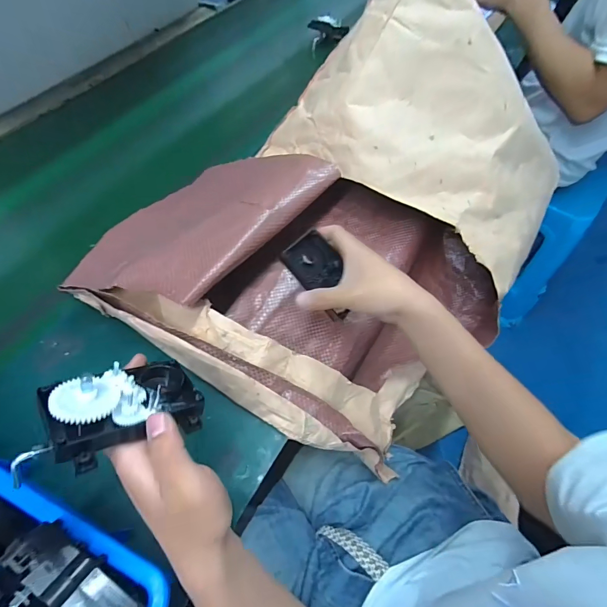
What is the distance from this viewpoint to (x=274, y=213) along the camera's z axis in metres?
0.46

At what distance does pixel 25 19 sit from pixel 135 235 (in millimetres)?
633

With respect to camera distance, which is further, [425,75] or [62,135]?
[62,135]

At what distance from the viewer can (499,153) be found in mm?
522

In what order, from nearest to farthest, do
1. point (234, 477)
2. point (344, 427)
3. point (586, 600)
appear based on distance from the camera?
1. point (586, 600)
2. point (234, 477)
3. point (344, 427)

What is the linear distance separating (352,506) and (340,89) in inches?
22.96

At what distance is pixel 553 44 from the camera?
70.1 centimetres

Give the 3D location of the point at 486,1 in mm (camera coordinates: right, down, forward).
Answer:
(388, -640, 752)

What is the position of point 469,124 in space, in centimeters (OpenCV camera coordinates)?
(23.7, -25.6, 50.7)

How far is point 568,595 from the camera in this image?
0.708 ft

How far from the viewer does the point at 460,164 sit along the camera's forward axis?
19.91 inches

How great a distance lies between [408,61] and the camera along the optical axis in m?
0.49

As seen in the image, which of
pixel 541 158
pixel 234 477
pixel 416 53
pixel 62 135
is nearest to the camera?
pixel 234 477

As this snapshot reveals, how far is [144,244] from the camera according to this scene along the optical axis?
0.49 meters

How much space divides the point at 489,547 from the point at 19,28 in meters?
1.22

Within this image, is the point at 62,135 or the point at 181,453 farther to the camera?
the point at 62,135

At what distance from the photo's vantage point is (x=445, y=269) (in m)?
0.65

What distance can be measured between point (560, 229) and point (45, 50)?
1380mm

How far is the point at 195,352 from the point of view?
1.350ft

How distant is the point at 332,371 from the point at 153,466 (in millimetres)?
247

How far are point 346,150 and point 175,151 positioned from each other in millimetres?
395

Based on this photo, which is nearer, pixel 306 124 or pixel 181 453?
pixel 181 453

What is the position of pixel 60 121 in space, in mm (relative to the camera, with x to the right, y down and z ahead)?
(-491, -368, 715)
